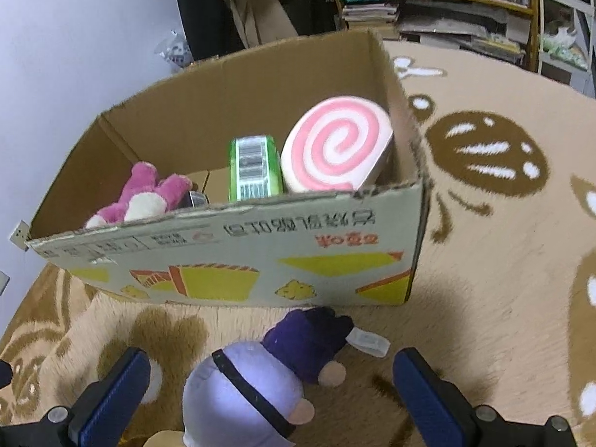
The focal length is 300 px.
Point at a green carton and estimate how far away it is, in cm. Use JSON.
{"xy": [254, 167], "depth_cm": 16.1}
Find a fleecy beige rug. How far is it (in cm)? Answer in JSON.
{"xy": [517, 243], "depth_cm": 15.7}
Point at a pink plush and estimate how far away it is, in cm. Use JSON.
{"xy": [145, 199], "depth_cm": 23.8}
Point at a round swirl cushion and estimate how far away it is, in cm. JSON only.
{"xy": [335, 145], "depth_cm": 15.5}
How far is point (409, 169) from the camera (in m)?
0.11
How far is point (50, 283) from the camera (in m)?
0.32
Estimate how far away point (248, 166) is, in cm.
16.1
